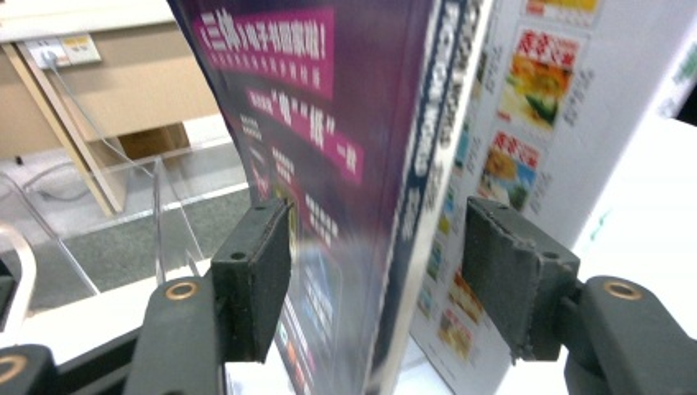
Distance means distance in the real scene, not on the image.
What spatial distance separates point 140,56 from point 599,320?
1.437 metres

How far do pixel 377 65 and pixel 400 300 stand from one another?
0.059 m

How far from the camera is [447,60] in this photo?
6.3 cm

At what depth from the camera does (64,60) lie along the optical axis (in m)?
1.107

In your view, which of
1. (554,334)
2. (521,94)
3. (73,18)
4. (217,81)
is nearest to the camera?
(554,334)

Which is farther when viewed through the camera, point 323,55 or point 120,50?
point 120,50

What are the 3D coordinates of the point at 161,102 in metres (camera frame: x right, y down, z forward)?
(-0.683, -0.350, 1.304)

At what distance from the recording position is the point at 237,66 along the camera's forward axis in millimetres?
172

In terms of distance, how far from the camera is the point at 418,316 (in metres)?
0.238

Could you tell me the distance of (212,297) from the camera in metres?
0.065

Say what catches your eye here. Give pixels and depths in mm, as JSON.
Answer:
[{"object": "purple-covered magazine", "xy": [346, 155], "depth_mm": 100}]

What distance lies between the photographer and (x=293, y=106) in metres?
0.112

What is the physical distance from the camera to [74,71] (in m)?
1.142

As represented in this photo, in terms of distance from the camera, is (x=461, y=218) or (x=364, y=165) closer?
(x=364, y=165)

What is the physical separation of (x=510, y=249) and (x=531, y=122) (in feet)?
0.200

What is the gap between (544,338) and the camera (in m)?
0.078

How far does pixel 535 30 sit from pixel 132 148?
6.031 feet

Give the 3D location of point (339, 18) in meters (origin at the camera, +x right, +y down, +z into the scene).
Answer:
(-0.002, -0.043, 0.085)
